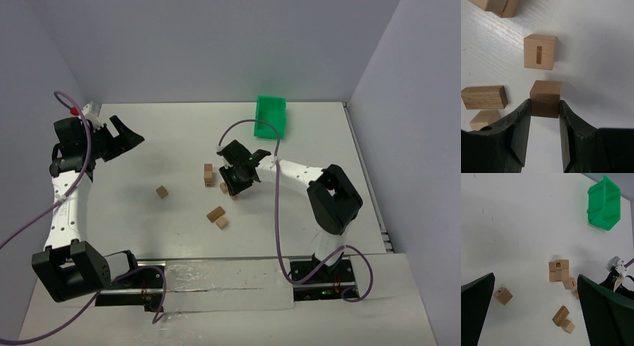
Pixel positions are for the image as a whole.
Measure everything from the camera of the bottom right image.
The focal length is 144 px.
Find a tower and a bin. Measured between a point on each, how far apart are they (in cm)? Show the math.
Tower: at (559, 270), depth ≈ 41.7 cm
Bin: at (604, 203), depth ≈ 53.4 cm
Difference across the image ≈ 30.4 cm
Depth difference = 53.4 − 41.7 = 11.7 cm
Straight-line distance = √(difference across the image² + depth difference²) = √(30.4² + 11.7²) = 32.6 cm
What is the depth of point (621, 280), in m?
0.357
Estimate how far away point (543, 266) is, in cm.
44.5
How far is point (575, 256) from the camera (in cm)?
53.2
